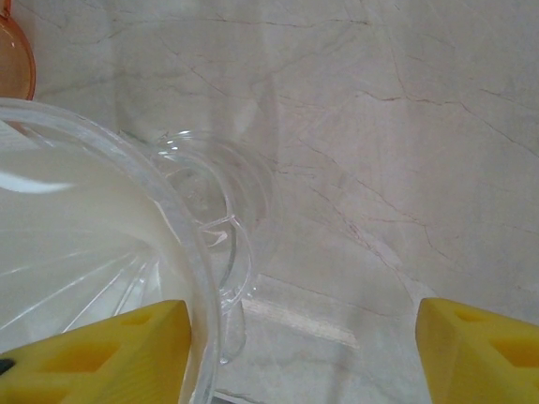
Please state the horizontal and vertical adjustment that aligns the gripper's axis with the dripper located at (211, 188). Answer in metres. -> 0.061 metres to the left / 0.046 metres down
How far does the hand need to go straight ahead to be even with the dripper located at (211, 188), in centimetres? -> 16.0 centimetres
